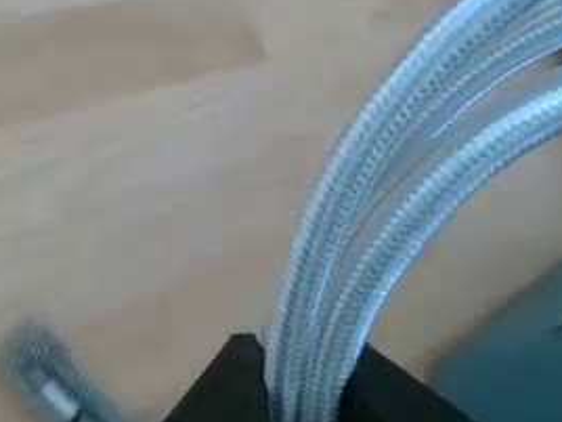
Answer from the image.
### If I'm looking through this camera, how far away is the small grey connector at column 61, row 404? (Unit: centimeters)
26.4 centimeters.

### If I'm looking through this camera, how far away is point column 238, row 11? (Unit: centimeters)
37.9 centimeters.

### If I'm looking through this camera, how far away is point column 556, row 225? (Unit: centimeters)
50.6 centimeters.

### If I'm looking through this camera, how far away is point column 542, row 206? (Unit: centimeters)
50.1 centimeters.

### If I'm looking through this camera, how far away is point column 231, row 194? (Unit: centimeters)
35.3 centimeters.

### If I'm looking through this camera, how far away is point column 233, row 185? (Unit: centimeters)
35.5 centimeters.

